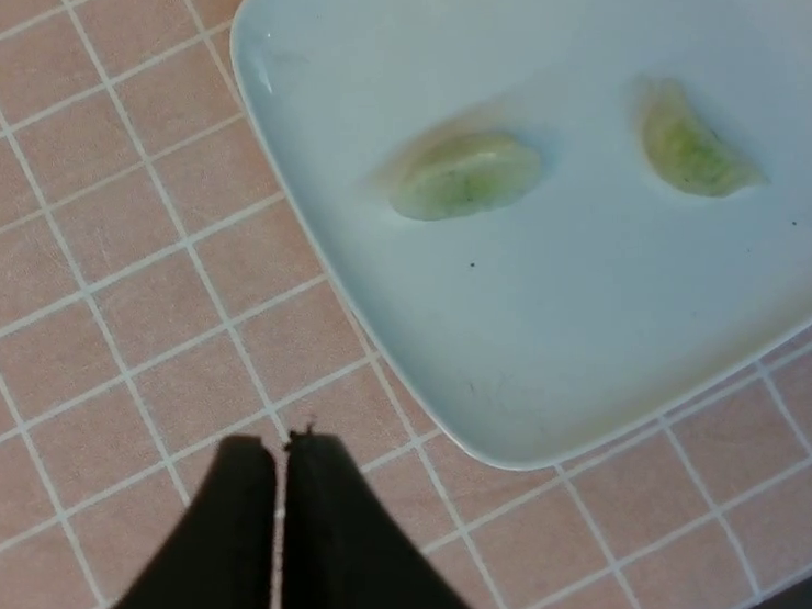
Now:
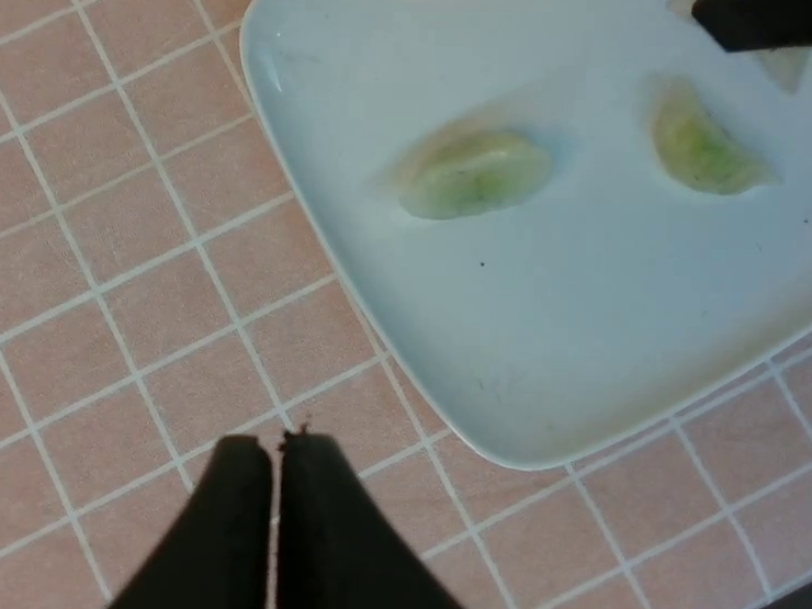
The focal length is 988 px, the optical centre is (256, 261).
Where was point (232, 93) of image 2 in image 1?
[222, 93]
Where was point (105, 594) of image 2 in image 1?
[96, 593]
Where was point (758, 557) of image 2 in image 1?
[747, 558]
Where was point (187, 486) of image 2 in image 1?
[176, 486]
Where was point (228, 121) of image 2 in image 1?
[218, 121]
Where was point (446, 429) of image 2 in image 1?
[435, 429]
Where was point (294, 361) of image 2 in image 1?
[284, 361]
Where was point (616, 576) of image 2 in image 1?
[605, 576]
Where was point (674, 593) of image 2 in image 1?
[662, 593]
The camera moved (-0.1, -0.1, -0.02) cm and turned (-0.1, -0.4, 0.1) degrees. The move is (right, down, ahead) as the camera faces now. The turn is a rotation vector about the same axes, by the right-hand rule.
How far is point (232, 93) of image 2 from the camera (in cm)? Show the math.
In image 1: (222, 93)
Lens distortion: small
Corrected for the turn = (222, 93) rotated by (0.1, 0.4, -0.1) degrees = (229, 91)
Parallax in x = 229 − 232 = -3 px, too small to triangulate
Depth by eye ≈ 42.9 cm
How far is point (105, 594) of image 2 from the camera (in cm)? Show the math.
In image 1: (96, 593)
Lens distortion: small
Corrected for the turn = (96, 593) rotated by (0.1, 0.4, -0.1) degrees = (104, 591)
Parallax in y = 591 − 594 = -3 px, too small to triangulate
Depth by eye ≈ 39.9 cm
